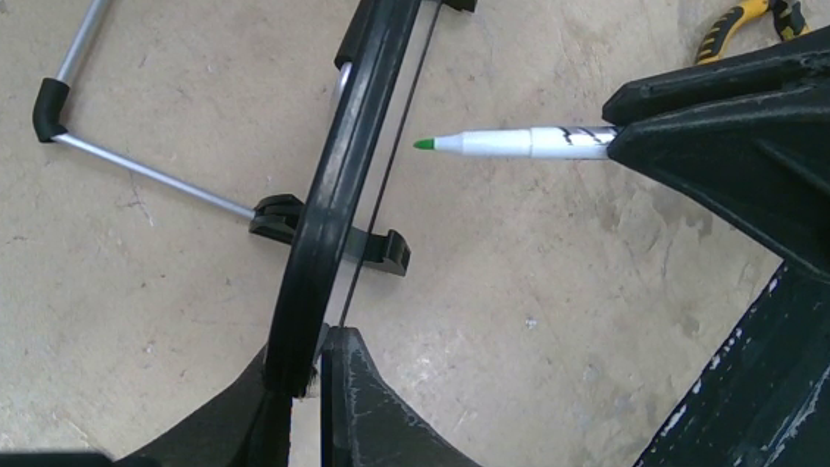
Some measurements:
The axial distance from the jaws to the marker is 62 millimeters.
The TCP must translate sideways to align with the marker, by 65 millimeters to the right.
